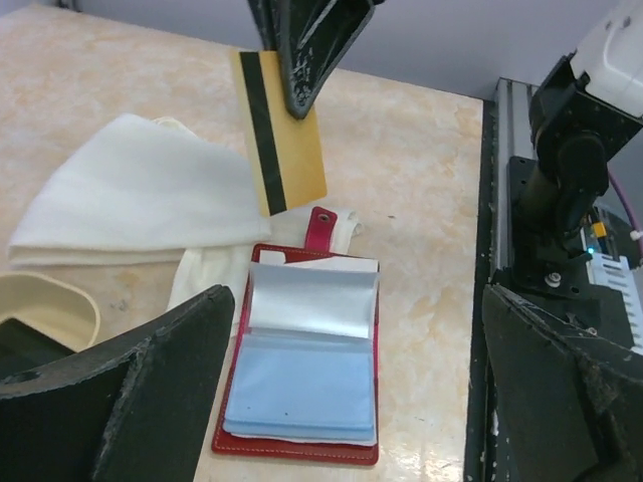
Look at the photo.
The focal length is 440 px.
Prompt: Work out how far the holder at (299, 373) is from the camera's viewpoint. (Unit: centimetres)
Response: 29.9cm

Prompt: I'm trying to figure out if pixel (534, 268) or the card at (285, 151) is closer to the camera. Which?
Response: The card at (285, 151)

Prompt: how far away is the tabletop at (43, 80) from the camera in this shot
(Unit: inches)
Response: 21.7in

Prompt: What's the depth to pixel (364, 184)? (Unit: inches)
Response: 18.0in

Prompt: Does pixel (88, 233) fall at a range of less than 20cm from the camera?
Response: No

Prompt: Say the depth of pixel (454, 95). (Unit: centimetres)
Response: 60.3cm

